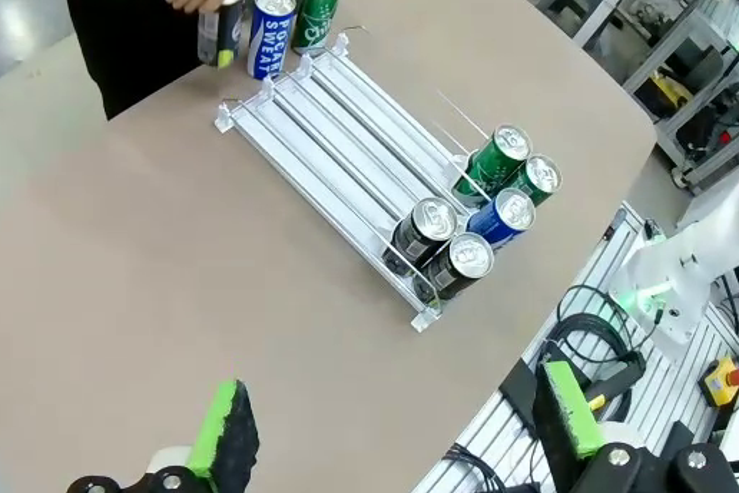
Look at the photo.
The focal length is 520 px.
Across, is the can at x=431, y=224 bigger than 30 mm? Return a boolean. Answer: true
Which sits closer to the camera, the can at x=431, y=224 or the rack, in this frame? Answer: can
